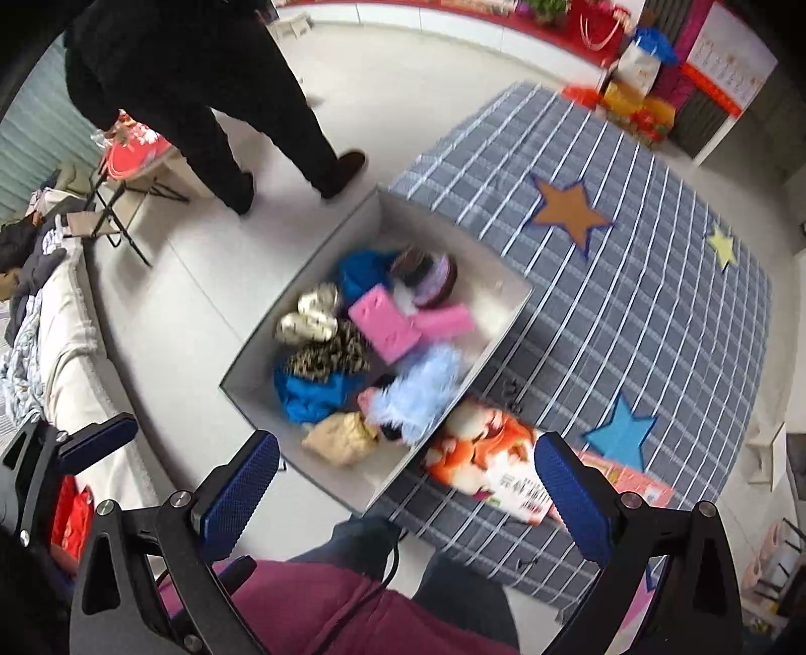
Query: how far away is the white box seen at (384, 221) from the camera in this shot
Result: 37.6 cm
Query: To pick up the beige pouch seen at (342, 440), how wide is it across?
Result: 6.0 cm
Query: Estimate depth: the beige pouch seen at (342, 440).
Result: 31.1 cm
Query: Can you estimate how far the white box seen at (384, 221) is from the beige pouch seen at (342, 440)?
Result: 26.7 cm
